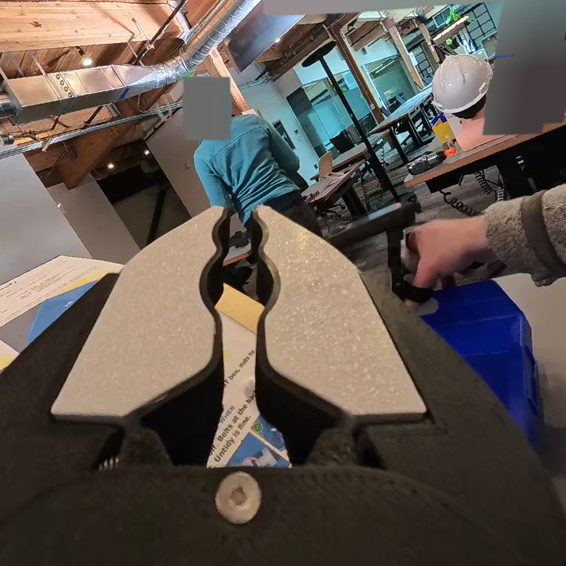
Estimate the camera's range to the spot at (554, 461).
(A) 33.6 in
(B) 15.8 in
B
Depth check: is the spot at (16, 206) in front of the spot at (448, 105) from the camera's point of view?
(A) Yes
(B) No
B
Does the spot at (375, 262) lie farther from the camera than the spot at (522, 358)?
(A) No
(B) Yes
B
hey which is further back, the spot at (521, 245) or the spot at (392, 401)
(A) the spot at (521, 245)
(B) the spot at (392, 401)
A
